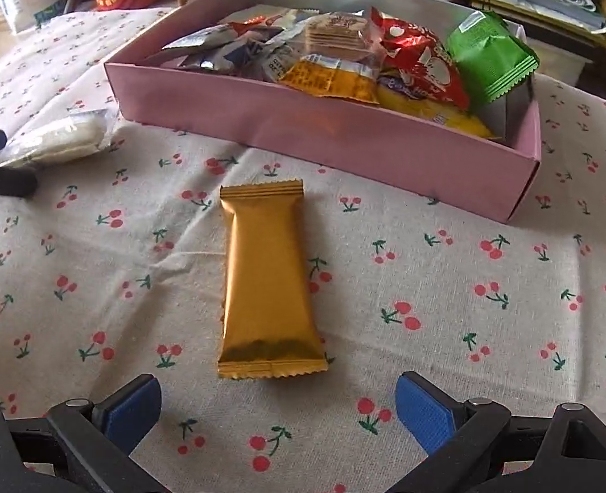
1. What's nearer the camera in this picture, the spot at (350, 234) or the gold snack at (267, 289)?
The gold snack at (267, 289)
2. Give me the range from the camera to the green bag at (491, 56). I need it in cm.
20.9 centimetres
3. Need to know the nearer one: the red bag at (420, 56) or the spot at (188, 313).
The spot at (188, 313)
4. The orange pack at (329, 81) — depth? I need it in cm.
19.7 centimetres
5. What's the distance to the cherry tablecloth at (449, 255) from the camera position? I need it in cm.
19.2 centimetres
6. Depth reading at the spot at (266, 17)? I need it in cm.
30.8 centimetres
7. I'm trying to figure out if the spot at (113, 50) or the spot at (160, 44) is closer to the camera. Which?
The spot at (160, 44)
